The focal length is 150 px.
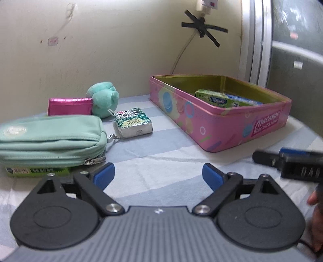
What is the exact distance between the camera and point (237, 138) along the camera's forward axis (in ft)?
0.722

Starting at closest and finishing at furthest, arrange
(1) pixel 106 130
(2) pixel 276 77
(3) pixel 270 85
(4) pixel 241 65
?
1. (1) pixel 106 130
2. (2) pixel 276 77
3. (3) pixel 270 85
4. (4) pixel 241 65

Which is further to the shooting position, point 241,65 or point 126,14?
point 241,65

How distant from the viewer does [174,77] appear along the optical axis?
454mm

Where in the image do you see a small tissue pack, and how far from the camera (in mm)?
[132,123], 252 mm

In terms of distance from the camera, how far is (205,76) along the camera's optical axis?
491 millimetres

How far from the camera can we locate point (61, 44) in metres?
0.314

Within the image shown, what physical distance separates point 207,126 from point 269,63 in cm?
53.1

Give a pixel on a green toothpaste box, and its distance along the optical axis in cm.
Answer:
(222, 100), 37.5 cm

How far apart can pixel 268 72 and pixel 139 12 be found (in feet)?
1.775

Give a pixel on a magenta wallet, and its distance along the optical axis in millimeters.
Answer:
(69, 105), 263 millimeters

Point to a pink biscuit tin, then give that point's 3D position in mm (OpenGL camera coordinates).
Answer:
(222,129), at (91, 0, -198)

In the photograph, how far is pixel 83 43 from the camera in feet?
1.114

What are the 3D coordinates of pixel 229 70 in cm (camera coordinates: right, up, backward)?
(32.6, 26.5, -58.7)

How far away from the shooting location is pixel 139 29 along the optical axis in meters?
0.383

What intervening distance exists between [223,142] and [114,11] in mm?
442

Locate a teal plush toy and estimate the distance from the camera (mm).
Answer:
(103, 99), 298 mm

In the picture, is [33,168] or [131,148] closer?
[33,168]

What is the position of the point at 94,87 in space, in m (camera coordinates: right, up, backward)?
(-0.148, 0.100, -0.325)

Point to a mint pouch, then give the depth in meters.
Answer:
[50,139], 0.164 meters

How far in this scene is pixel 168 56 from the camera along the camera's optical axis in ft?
1.513

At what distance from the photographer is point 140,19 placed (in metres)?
0.367

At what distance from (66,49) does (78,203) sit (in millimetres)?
437
